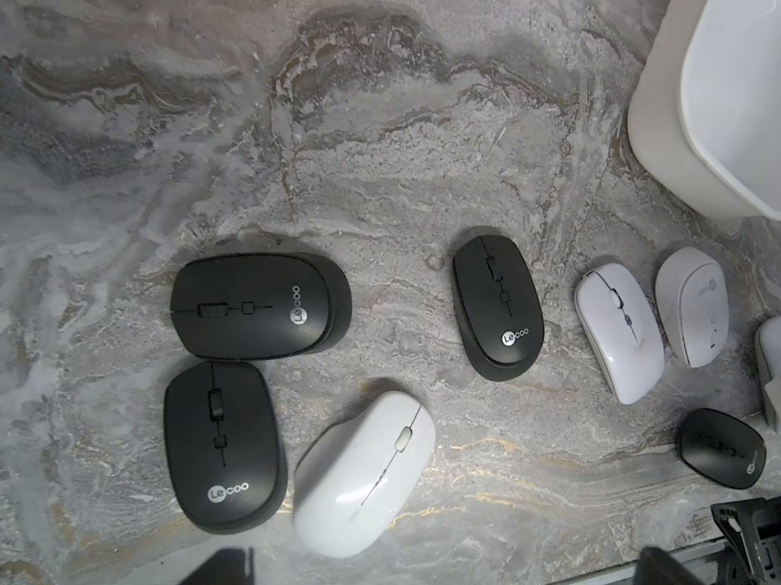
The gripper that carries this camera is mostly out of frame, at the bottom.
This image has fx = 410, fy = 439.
what sideways move puts the gripper in line with the white mouse at <620, 326> in cm? Reply in plain English. From here, 13.6 cm to the right.
Test item: indicate whether the black mouse at <253, 306> is located left or right of the gripper. Reply in plain English. Left, as far as I can tell.
how much further does the gripper need to advance to be level with the black mouse at <253, 306>
Measure in cm. Reply in plain English. Around 15.0 cm to go.
Distance, please: fingertips to the mice at <360, 471>. Measure in cm. Reply in plain English. Around 16.7 cm to the mice at <360, 471>.
how far ahead of the gripper tips is the white mouse at <620, 326> along its axis
Measure in cm. Reply in plain English. About 22.6 cm.
How far is the black mouse at <253, 306> displaced vertically from the end effector's aim, in the end effector frame in cm? Reply in plain English. Around 0.3 cm up, I think.
